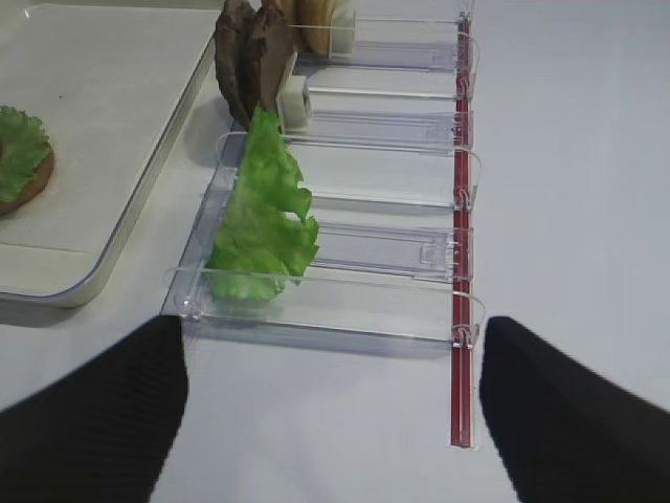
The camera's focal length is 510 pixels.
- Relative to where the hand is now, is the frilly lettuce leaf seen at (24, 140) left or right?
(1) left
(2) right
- (1)
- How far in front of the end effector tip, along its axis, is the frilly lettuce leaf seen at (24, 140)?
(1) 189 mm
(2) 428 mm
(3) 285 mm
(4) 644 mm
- (3)
